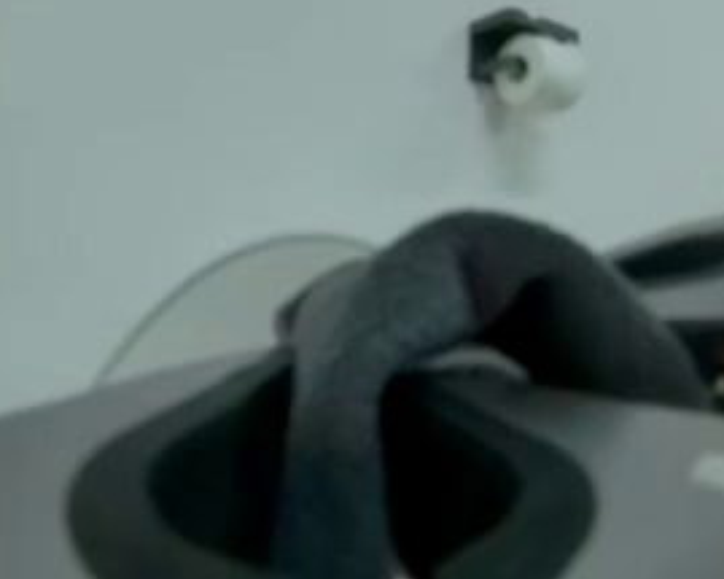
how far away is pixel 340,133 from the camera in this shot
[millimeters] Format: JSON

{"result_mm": 507}

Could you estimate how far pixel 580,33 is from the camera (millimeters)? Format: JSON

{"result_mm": 651}

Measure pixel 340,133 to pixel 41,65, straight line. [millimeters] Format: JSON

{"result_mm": 388}

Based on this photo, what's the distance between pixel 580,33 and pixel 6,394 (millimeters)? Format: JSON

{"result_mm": 1125}

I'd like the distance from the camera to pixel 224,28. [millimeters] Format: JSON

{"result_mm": 400}

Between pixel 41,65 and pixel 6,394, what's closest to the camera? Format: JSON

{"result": "pixel 41,65"}

